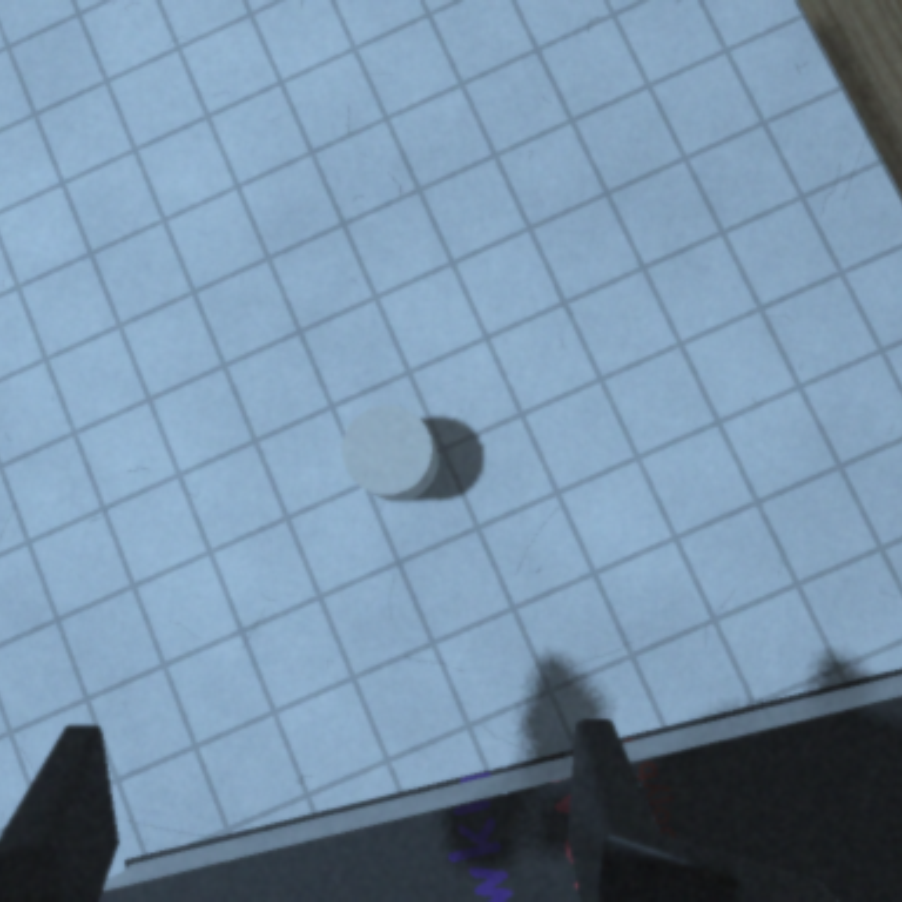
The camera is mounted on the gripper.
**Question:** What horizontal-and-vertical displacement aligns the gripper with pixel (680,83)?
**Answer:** right by 9.1cm / up by 8.6cm

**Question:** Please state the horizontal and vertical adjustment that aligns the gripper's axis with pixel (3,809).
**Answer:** left by 10.6cm / down by 10.6cm

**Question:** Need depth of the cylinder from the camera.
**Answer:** 26.9cm

